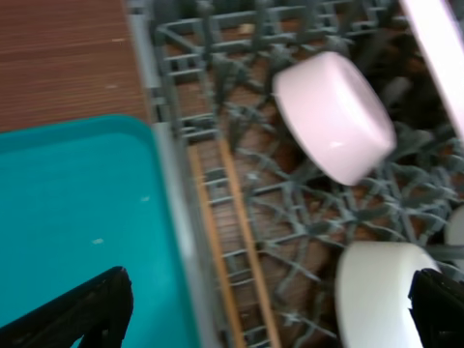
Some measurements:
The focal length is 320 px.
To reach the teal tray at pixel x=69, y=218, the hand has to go left.
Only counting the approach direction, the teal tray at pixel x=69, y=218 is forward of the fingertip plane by 0.18 metres.
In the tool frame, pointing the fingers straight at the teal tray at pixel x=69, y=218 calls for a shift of 0.19 metres left and 0.09 metres down.
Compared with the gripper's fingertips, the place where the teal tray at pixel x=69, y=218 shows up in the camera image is higher.
